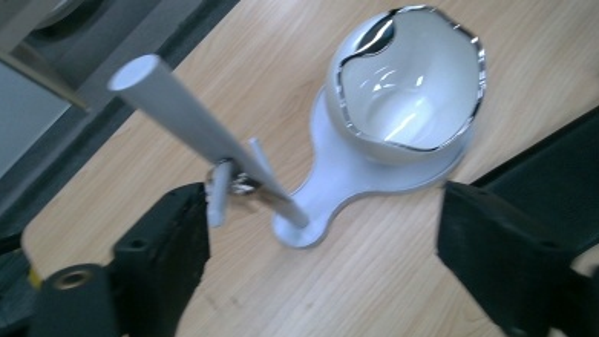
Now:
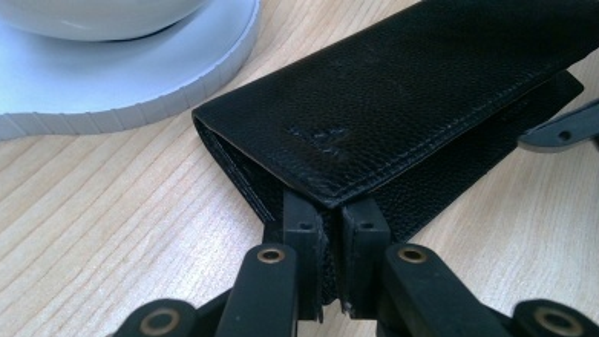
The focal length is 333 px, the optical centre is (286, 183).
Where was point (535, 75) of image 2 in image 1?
out of view
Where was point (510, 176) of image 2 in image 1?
out of view
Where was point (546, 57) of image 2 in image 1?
out of view
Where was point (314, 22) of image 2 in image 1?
[507, 123]
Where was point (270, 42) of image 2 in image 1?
[478, 139]
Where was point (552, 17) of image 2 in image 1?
out of view
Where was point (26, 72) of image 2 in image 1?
[367, 170]
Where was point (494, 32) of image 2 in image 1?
out of view
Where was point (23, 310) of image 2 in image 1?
[381, 268]
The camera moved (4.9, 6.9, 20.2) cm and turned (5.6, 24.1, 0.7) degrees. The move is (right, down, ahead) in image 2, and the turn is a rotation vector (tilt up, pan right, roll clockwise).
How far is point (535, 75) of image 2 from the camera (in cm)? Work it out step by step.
In image 1: out of view, so can't triangulate
Estimated depth ≈ 10.4 cm
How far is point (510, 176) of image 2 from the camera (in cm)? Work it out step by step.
In image 1: out of view, so can't triangulate
Estimated depth ≈ 16.3 cm
